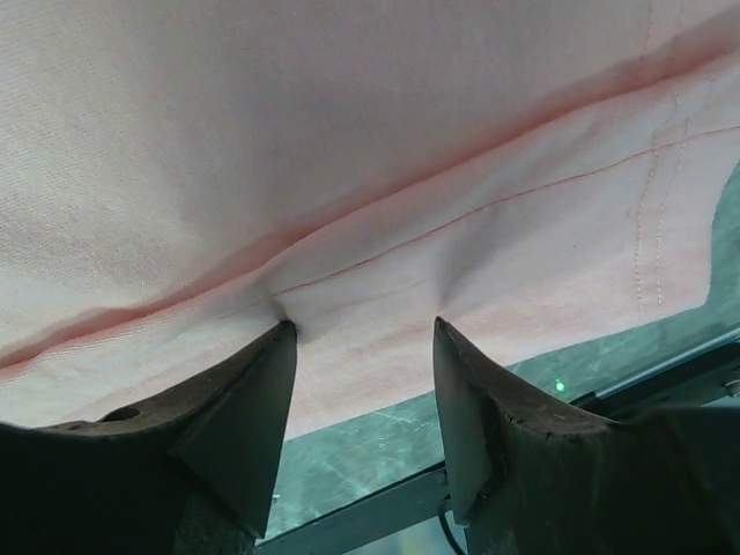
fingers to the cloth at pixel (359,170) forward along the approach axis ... 0.6 centimeters.
